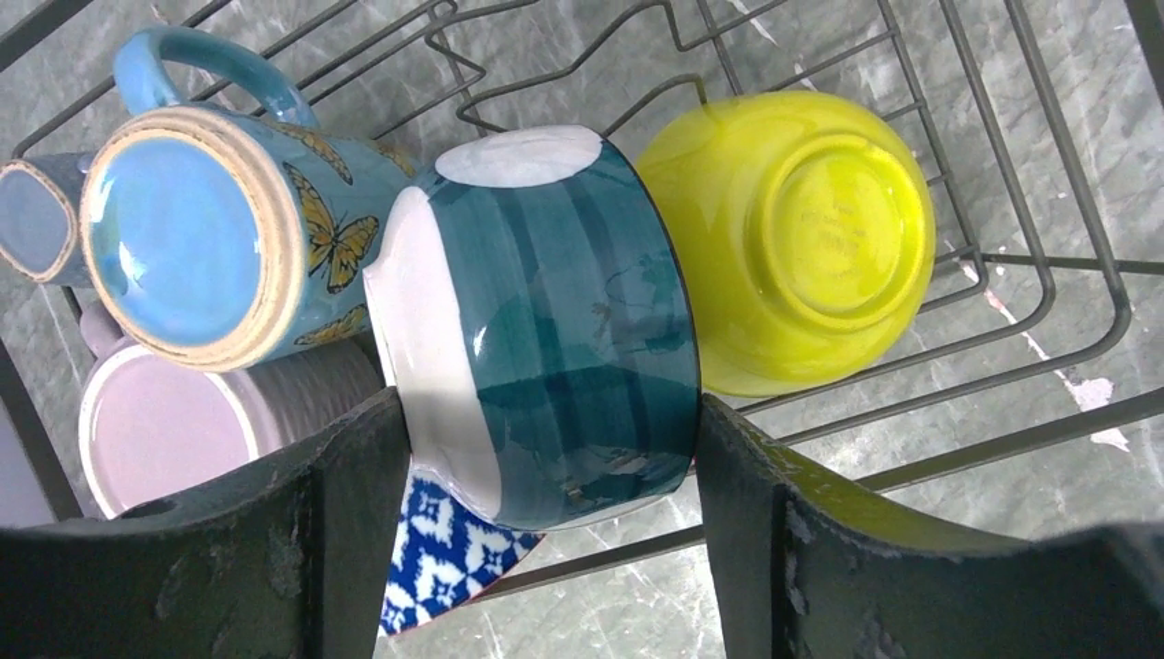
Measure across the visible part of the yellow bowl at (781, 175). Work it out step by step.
Actual size ≈ 9.3 cm
Edges: (757, 96), (843, 376)
Size in pixels = √((843 - 757)² + (376 - 96)²) = 293 px
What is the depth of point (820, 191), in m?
0.177
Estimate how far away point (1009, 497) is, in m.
0.261
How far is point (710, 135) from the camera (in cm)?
18.5
